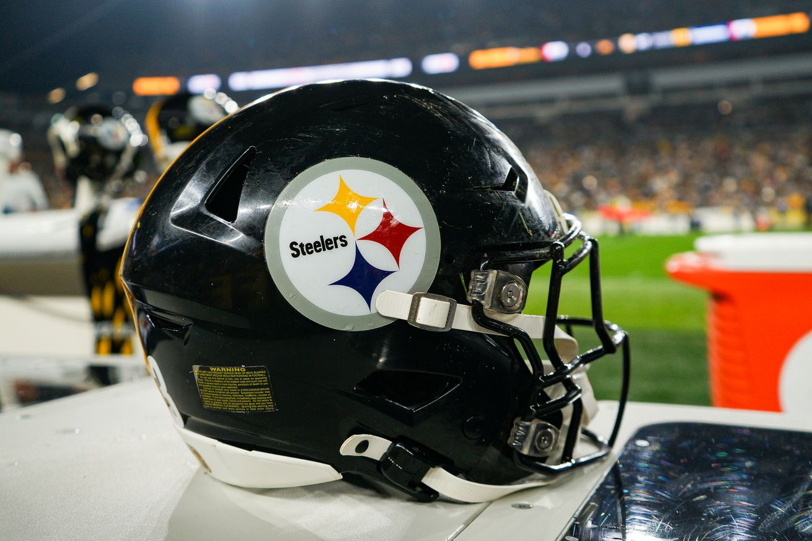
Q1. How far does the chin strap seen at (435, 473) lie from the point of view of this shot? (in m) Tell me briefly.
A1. It's 0.59 m away.

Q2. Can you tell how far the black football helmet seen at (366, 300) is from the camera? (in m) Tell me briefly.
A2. 0.57 m.

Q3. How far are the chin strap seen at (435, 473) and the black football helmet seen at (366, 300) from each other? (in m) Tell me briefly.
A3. Close to 0.12 m.

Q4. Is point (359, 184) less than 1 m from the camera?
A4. Yep

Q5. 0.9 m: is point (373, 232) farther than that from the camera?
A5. Nope

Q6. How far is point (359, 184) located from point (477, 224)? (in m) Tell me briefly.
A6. I get 0.08 m.

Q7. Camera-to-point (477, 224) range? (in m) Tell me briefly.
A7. Estimated at 0.59 m.

